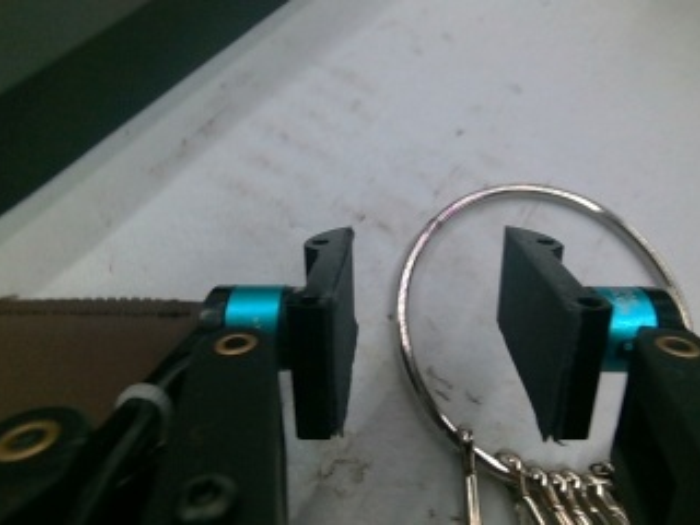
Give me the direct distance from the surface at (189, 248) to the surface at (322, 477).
6.8 centimetres
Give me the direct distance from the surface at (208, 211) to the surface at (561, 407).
10.3 centimetres
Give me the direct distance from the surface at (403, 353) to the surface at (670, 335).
6.7 centimetres
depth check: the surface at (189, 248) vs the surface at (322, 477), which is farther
the surface at (189, 248)
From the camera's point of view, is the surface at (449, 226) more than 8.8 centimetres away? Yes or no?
yes
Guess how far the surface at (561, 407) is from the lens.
7.4 centimetres
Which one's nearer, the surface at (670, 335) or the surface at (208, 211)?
the surface at (670, 335)
